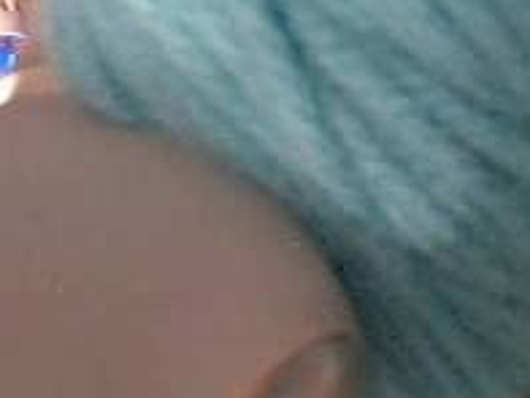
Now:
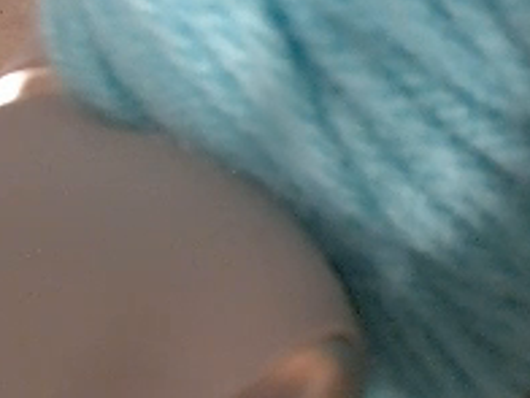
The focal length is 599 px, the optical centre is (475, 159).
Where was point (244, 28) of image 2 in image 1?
moved
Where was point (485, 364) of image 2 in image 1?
moved
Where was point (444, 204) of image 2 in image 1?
moved
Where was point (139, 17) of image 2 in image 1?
moved
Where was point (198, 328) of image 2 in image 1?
moved
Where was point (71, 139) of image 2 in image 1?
on the gripper
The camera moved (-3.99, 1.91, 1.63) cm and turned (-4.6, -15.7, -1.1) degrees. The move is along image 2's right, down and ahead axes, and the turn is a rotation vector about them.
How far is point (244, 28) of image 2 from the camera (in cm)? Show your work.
In image 1: it moved, so can't triangulate
Depth by eye ≈ 5.9 cm
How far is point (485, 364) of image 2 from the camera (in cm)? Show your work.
In image 1: it moved, so can't triangulate
Depth by eye ≈ 6.4 cm
